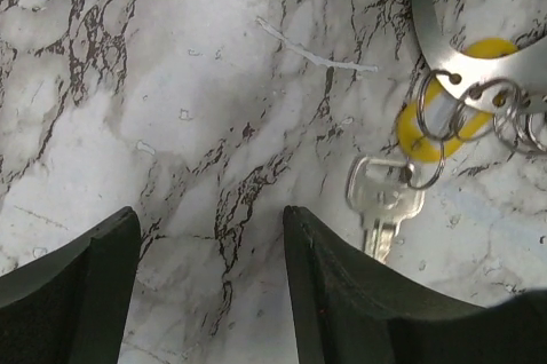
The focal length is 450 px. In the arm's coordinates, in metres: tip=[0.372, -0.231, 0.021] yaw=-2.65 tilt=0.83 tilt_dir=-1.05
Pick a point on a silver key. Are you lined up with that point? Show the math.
Silver key: at (385, 200)
Spot straight below the gripper: (211, 214)
Offset right in the image: about 0.059 m
Offset up in the image: about 0.005 m
Image right, in the arm's axes = (cos(yaw), sin(yaw)) = (cos(-2.65), sin(-2.65)) = (-0.882, -0.472)
Image up, in the arm's axes = (-sin(yaw), cos(yaw)) = (0.472, -0.882)
Move = offset right * image right + offset up * image up = 0.059 * (-0.882, -0.472) + 0.005 * (0.472, -0.882) = (-0.050, -0.032) m
New position = tip + move = (0.372, -0.231) + (-0.050, -0.032) = (0.322, -0.263) m
Distance to move = sqrt((-0.050)^2 + (-0.032)^2) = 0.059 m
Lined up (within 0.02 m)? 0.059 >= 0.02, so no
